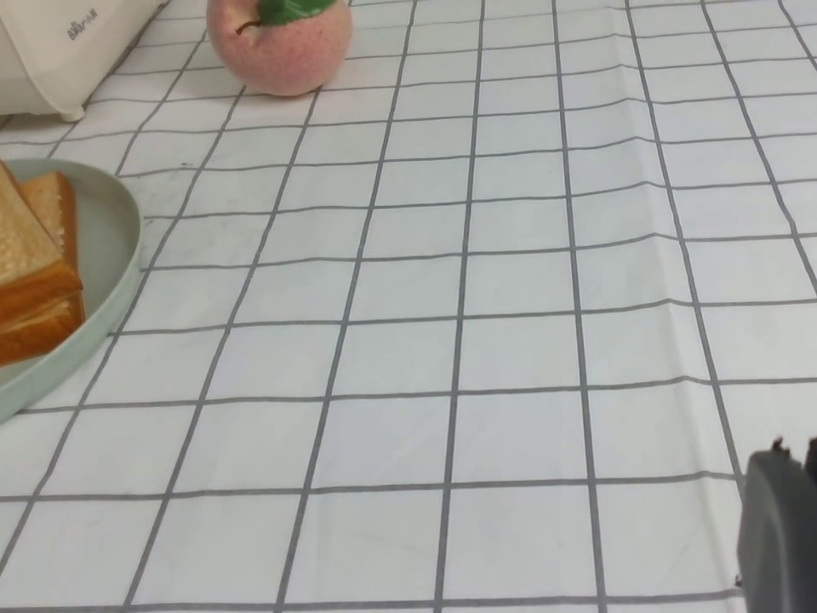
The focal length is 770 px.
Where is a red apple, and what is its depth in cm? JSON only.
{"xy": [283, 56], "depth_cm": 42.4}
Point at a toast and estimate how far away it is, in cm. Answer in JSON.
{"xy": [3, 271], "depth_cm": 30.7}
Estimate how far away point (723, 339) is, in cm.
29.2
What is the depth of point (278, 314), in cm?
32.9
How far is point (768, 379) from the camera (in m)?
0.28
